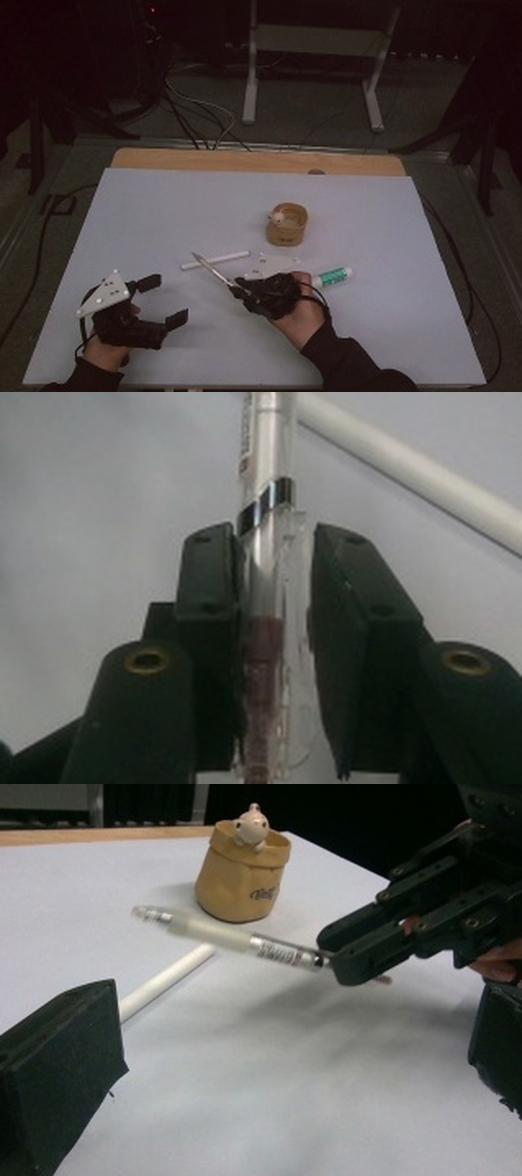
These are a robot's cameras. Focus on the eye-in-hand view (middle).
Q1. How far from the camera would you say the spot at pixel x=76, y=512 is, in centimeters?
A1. 19.5 cm

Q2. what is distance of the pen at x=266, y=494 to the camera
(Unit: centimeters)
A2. 8.9 cm

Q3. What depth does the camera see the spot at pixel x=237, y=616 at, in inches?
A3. 3.2 in

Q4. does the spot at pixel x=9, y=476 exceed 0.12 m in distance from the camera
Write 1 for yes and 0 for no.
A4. 1

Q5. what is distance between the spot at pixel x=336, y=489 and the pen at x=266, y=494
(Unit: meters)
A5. 0.120 m

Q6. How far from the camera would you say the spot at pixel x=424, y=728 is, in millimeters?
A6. 74 mm

